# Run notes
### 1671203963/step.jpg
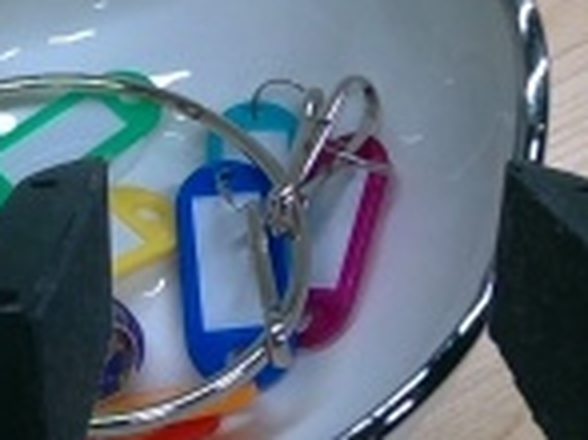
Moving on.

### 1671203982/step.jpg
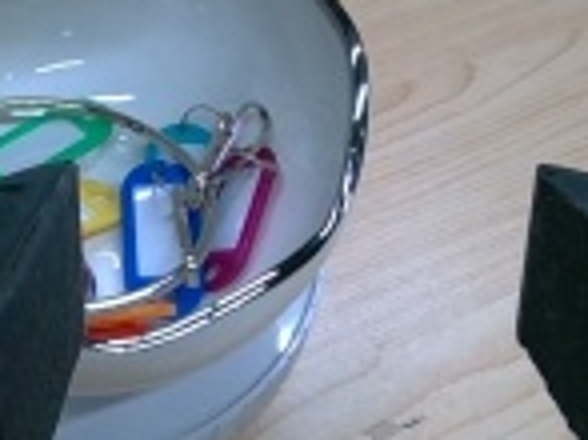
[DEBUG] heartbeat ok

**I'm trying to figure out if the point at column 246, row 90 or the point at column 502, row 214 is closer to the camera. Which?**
The point at column 246, row 90

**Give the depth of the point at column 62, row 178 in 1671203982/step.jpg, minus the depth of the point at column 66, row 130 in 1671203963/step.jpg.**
-90 mm

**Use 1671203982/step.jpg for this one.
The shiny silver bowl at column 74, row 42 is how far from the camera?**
250 mm

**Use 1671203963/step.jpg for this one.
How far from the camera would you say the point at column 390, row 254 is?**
168 mm

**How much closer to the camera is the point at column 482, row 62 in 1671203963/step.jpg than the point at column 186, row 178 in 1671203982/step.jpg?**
101 mm

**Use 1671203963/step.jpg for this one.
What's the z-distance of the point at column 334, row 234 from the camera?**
173 mm

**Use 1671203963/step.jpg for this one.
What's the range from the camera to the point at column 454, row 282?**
139 mm

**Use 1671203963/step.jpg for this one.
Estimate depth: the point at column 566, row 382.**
90 mm

